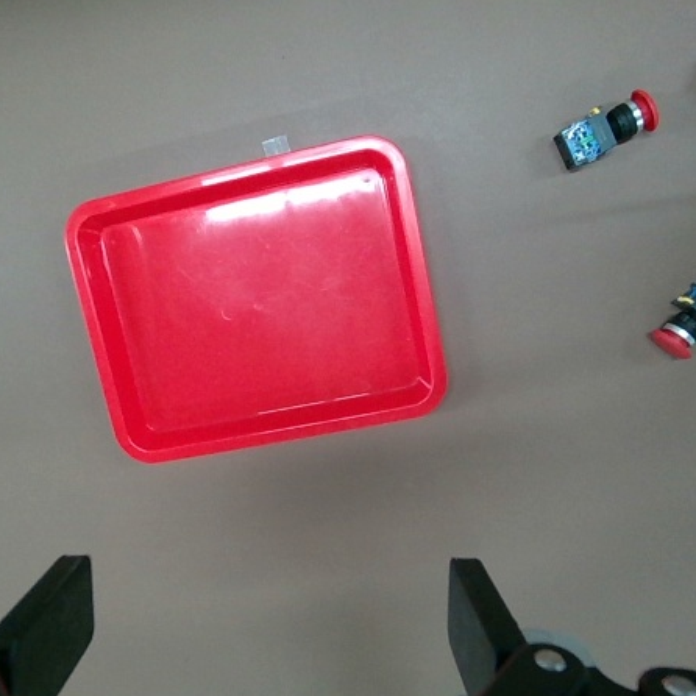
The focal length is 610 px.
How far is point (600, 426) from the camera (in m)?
0.583
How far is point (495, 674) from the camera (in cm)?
11.2
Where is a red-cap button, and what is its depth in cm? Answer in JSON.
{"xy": [665, 339], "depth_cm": 54.3}
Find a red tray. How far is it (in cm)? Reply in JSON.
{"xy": [259, 305], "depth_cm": 59.6}
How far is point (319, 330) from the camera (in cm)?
59.4
